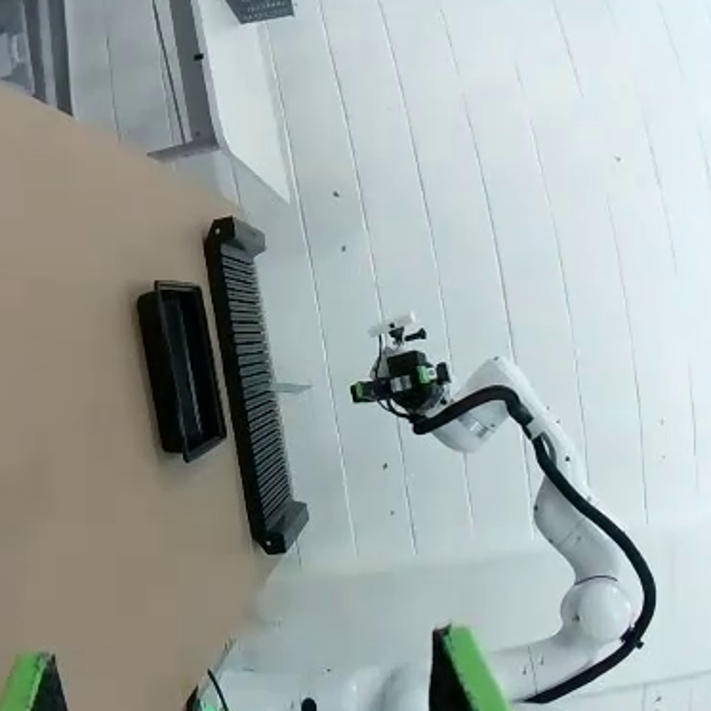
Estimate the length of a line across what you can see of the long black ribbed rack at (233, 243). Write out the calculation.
Physical size ≈ 47.4 cm
Edge pixels: (229, 217), (283, 552)
Apparent size = √((283 − 229)² + (552 − 217)²) = 339 px
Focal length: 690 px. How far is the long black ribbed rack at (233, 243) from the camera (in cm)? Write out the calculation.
Depth = focal length × physical size ÷ apparent size = 690 × 47.4 ÷ 339 = 96.5 cm
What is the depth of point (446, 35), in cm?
180.8
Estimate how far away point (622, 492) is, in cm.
193.6
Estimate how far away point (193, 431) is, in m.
0.782
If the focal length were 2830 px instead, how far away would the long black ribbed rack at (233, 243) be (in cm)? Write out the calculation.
Depth = focal length × physical size ÷ apparent size = 2830 × 47.4 ÷ 339 = 395.7 cm
